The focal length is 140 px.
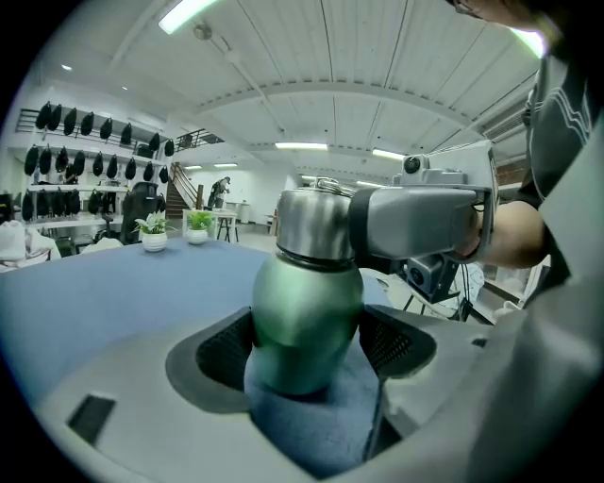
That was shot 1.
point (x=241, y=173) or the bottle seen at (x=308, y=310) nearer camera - The bottle seen at (x=308, y=310)
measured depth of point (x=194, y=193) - 4.89 meters
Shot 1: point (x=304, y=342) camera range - 0.08 meters
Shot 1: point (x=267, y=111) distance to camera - 2.23 meters
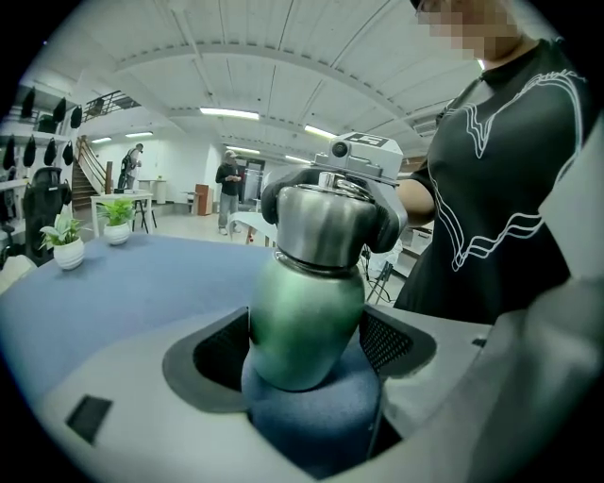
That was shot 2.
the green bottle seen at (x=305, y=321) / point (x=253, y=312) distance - 0.04 meters
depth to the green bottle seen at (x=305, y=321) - 0.07 meters
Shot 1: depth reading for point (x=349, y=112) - 1.98 meters
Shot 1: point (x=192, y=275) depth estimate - 0.21 meters
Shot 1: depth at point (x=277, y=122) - 2.59 meters
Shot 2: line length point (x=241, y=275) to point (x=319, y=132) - 3.41 meters
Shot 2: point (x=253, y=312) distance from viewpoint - 0.09 meters
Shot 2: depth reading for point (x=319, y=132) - 2.65 meters
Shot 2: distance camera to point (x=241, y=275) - 0.23 meters
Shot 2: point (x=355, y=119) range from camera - 2.36 meters
